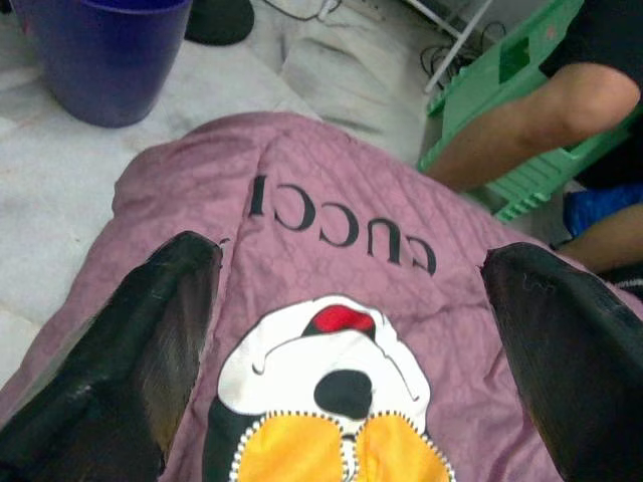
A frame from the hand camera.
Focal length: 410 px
Prompt: Distance from camera to the spot at pixel [320, 204]: does it exceed 850mm? Write 1 for yes and 0 for no.
Response: 0

Prompt: Checking: how far is the spot at pixel [204, 187] from my camera right now?
Response: 329mm

Prompt: Range to the spot at pixel [314, 257]?
Response: 338mm

Prompt: Can you tell me which is farther away, the spot at pixel [252, 37] or the spot at pixel [271, 418]?
Response: The spot at pixel [252, 37]

Prompt: Next, the distance between the spot at pixel [261, 59] and the spot at pixel [415, 243].
Response: 793mm

Prompt: Which is nearest the camera out of the spot at pixel [261, 59] and the spot at pixel [415, 243]?
Response: The spot at pixel [415, 243]

Prompt: Any idea how far the spot at pixel [314, 257] is from the spot at pixel [320, 204]?
Response: 52mm

